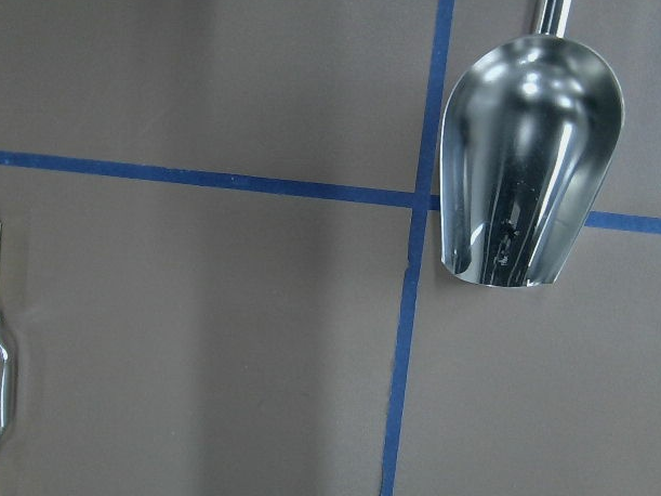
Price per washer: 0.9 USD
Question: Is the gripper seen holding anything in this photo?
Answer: No, nothing is seen being held by a gripper.

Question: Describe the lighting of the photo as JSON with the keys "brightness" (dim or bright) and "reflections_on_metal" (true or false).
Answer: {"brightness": "dim", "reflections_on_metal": true}

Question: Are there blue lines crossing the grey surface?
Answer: Yes, blue lines cross on the grey surface.

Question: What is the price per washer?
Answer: 0.9 USD

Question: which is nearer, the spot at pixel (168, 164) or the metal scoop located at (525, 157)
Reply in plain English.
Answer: The nearer to the camera, of the spot at pixel (168, 164) and the metal scoop located at (525, 157), is the metal scoop located at (525, 157).

